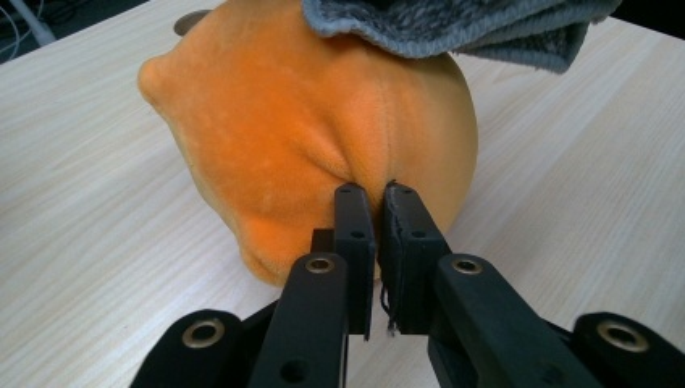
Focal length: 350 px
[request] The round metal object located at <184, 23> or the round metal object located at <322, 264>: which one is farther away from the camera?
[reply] the round metal object located at <184, 23>
